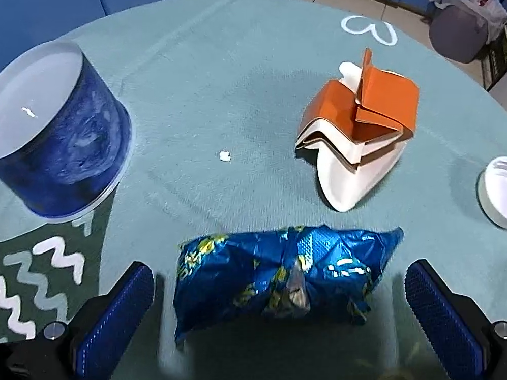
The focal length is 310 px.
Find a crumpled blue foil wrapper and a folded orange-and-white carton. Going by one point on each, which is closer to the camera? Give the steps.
Crumpled blue foil wrapper: at (279, 276), depth ≈ 10.3 cm
Folded orange-and-white carton: at (361, 124), depth ≈ 13.3 cm
Depths: 10.3 < 13.3
Closer: crumpled blue foil wrapper
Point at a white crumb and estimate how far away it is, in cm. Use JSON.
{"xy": [224, 156], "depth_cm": 14.9}
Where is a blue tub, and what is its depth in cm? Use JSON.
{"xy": [50, 129], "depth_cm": 9.6}
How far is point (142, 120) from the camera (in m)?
0.16
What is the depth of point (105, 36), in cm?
19.3
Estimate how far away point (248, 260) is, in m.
0.10
